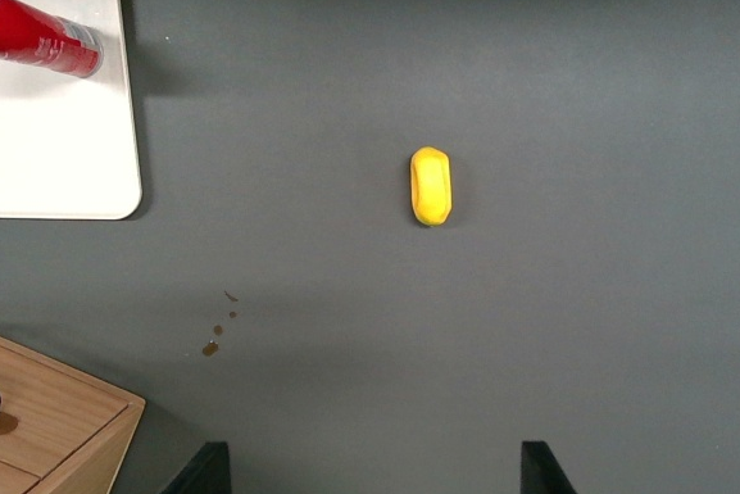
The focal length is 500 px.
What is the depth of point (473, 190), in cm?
55.5
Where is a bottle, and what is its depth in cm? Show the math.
Position in the image: (37, 40)
Edges: (31, 63), (46, 13)
Span in pixels = √((46 − 31)² + (63 − 13)²) = 52 px
True span ≈ 4.8 cm
Depth = focal length × true span / span in pixels = 500 × 4.8 / 52 = 46.2 cm
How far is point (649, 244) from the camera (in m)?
0.572
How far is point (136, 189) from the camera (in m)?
0.550
